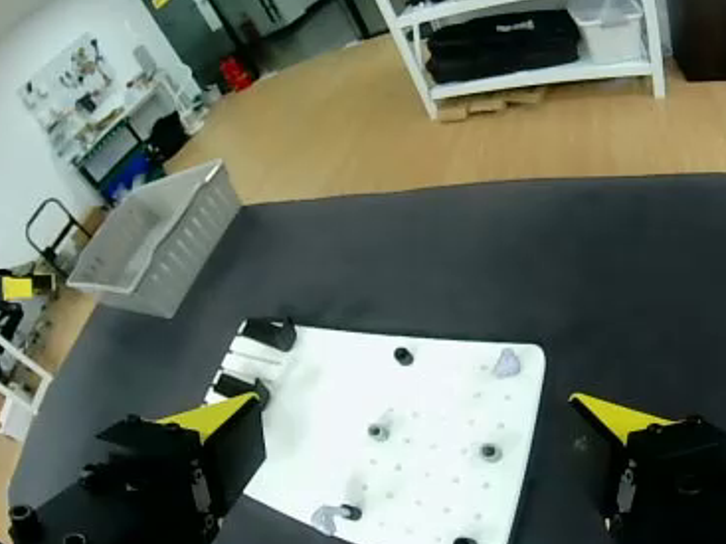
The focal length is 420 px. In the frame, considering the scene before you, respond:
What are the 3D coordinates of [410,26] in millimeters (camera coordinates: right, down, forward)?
(190, -1175, 1757)

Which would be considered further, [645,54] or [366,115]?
[366,115]

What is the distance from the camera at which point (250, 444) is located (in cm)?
10.6

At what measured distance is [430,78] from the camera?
1923mm

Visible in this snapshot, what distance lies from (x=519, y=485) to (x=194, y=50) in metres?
4.965

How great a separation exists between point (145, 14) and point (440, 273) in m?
4.988

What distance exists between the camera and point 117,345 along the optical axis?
559 mm

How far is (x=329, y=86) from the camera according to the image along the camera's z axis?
3.035 meters

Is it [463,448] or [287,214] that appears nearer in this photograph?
[463,448]

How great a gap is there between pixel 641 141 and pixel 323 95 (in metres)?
2.293

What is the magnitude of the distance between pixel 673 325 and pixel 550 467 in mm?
126

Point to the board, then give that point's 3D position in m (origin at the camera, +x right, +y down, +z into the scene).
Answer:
(418, 477), at (0.031, 0.133, 0.246)

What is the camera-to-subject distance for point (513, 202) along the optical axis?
1.193ft

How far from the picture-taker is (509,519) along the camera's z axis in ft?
0.660

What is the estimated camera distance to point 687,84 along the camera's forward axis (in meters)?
1.307

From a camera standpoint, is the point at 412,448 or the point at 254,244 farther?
the point at 254,244

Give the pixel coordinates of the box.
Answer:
(161,232)

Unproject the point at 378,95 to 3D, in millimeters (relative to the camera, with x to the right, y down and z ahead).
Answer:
(75, -1110, 2490)

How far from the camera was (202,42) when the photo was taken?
3.848 m
